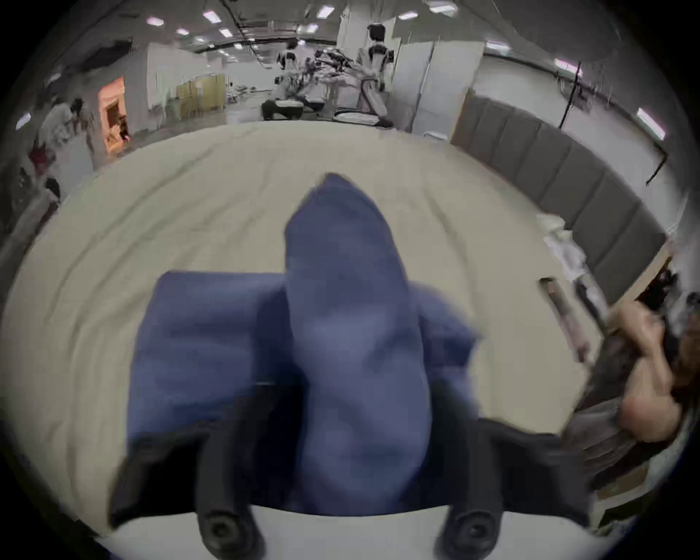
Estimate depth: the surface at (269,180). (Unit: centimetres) approx. 28.1 cm
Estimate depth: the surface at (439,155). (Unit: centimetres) approx. 61.1 cm
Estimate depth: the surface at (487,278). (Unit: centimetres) approx. 23.2 cm
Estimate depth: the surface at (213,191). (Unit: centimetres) approx. 24.6 cm
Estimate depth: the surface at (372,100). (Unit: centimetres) approx. 176.7 cm
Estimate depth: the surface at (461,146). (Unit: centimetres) approx. 85.4 cm
